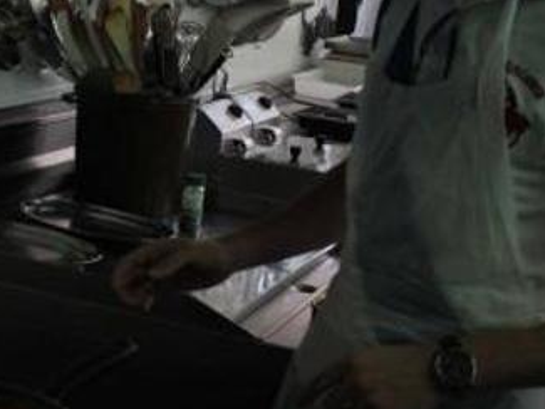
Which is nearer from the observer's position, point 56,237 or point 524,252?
point 524,252

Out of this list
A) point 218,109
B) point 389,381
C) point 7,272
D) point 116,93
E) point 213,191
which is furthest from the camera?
point 218,109

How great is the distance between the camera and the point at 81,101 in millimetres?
1759

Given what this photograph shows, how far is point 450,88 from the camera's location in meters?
1.04

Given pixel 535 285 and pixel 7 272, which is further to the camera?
pixel 7 272

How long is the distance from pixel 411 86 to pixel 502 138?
111 mm

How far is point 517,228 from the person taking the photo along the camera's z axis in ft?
3.32

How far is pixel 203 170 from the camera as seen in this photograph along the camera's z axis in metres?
2.12

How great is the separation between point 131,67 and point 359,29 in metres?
2.37

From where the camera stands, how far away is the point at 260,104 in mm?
2680

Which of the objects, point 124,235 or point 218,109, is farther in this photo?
point 218,109

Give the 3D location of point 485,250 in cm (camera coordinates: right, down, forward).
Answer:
(17, 4, 102)

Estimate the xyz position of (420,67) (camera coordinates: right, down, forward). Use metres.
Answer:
(0.12, -0.12, 1.08)

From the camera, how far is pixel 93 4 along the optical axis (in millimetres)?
2074

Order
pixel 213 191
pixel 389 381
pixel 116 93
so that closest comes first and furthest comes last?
pixel 389 381 → pixel 116 93 → pixel 213 191

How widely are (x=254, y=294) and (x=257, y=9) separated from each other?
1233 mm

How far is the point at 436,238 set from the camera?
1.04m

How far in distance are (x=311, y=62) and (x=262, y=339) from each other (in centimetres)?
237

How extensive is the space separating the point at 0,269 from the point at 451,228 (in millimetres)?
649

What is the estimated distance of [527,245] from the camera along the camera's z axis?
102cm

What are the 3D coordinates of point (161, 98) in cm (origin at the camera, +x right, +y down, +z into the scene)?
(-16, -15, 175)

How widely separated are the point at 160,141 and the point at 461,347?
0.90 meters

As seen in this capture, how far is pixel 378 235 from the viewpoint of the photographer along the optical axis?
3.58 ft
